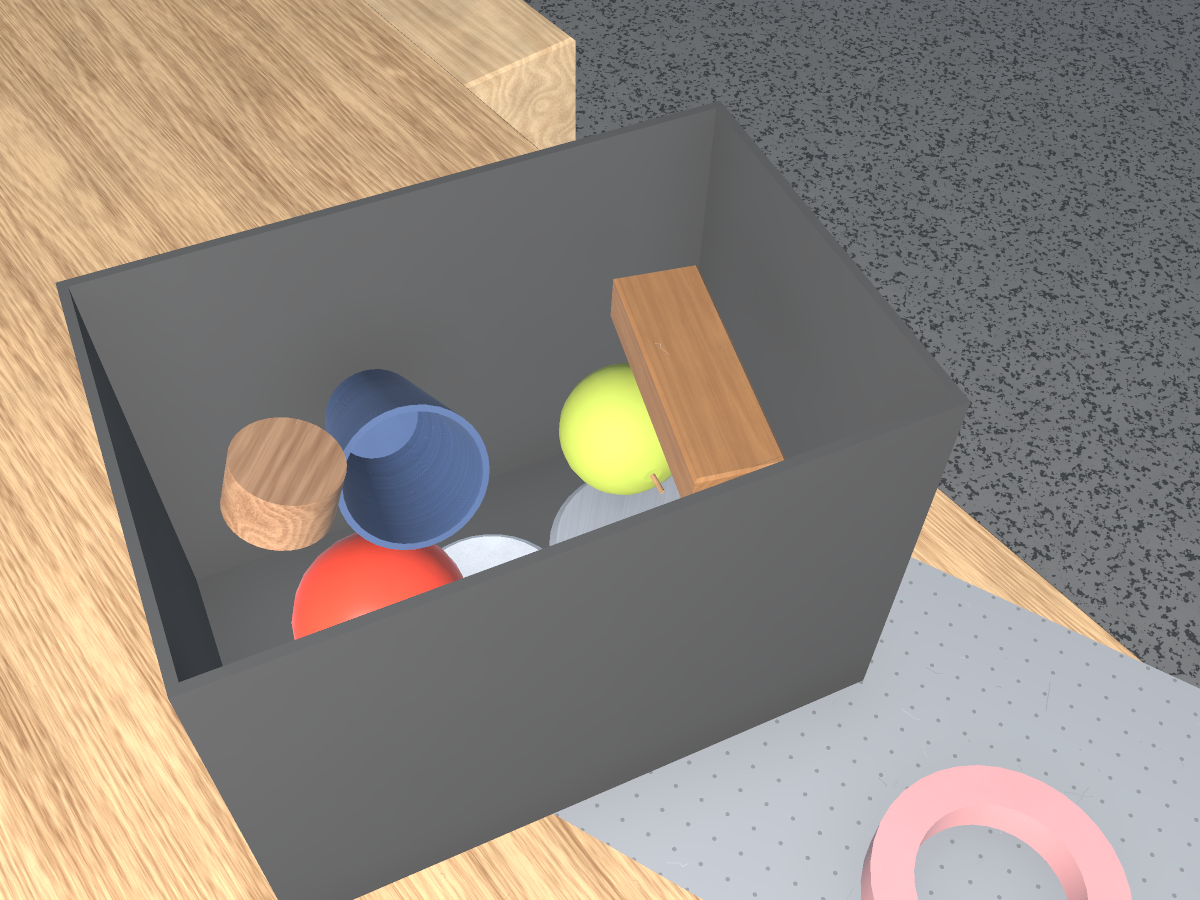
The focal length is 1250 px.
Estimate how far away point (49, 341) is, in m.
0.779
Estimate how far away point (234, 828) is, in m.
0.590
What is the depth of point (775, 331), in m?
0.596
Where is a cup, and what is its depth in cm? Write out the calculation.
Position in the image: (404, 461)
Opposite edges: (395, 373), (424, 546)
Size in the image = √((424 − 395)² + (546 − 373)²) = 175 px
Physical size ≈ 8.2 cm
Depth = focal length × physical size ÷ size in the image = 1250 × 8.2 ÷ 175 = 58.6 cm
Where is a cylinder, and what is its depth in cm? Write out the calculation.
Position in the image: (282, 483)
Opposite edges: (269, 549), (295, 419)
Size in the image = √((295 − 269)² + (549 − 419)²) = 133 px
Physical size ≈ 5.5 cm
Depth = focal length × physical size ÷ size in the image = 1250 × 5.5 ÷ 133 = 51.7 cm
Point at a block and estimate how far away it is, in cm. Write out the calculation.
Position in the image: (691, 379)
Opposite edges: (640, 392), (737, 354)
Size in the image = √((737 − 640)² + (392 − 354)²) = 104 px
Physical size ≈ 4.6 cm
Depth = focal length × physical size ÷ size in the image = 1250 × 4.6 ÷ 104 = 55.3 cm
